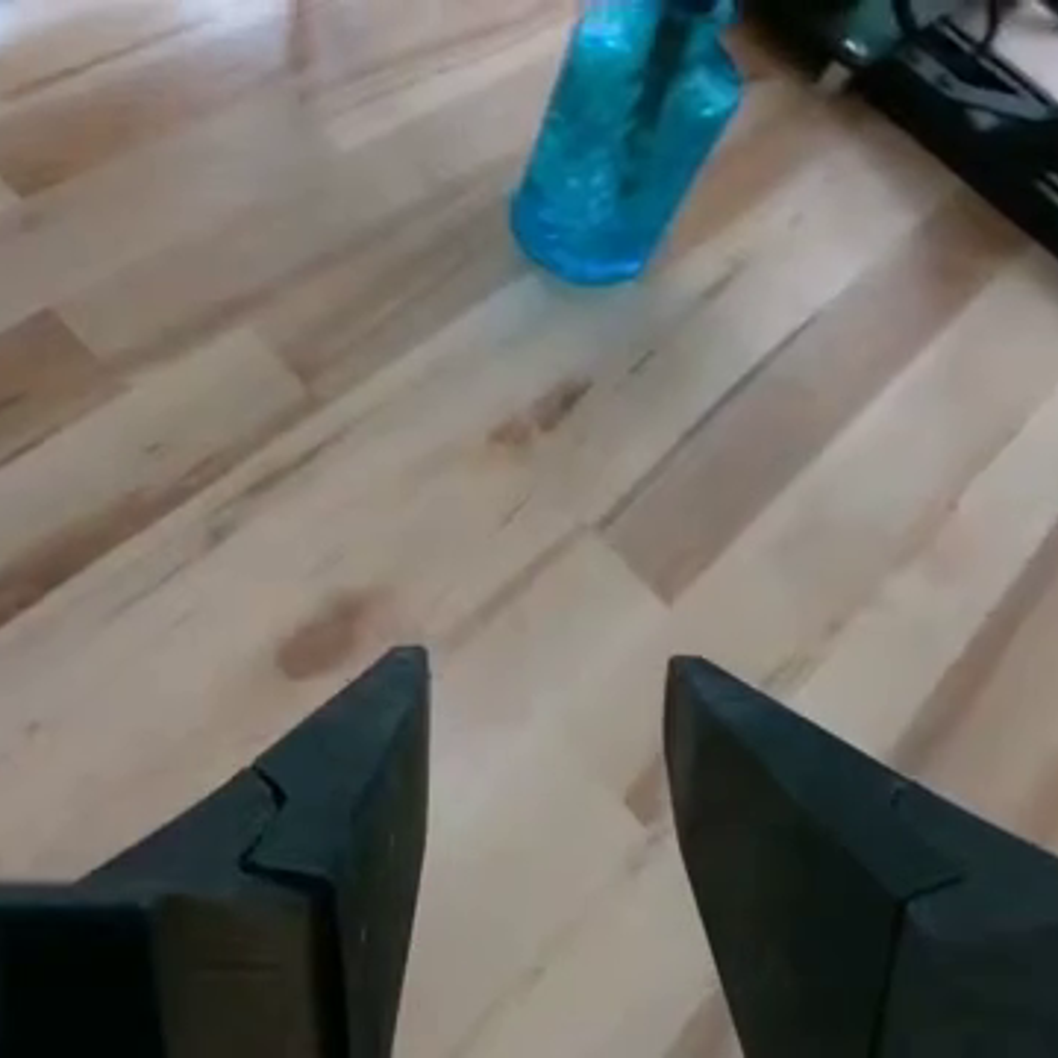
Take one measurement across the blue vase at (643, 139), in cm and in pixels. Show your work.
True size ≈ 6.0 cm
Edges: (549, 105), (703, 161)
Size in the image = √((703 - 549)² + (161 - 105)²) = 164 px
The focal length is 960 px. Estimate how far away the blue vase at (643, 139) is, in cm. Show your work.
Distance from the camera = focal length · true size / size in the image = 960 · 6.0 / 164 = 35.1 cm
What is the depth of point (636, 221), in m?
0.366
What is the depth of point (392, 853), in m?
0.079
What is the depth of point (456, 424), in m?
0.346
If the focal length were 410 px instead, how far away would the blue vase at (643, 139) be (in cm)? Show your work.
Distance from the camera = focal length · true size / size in the image = 410 · 6.0 / 164 = 15.0 cm
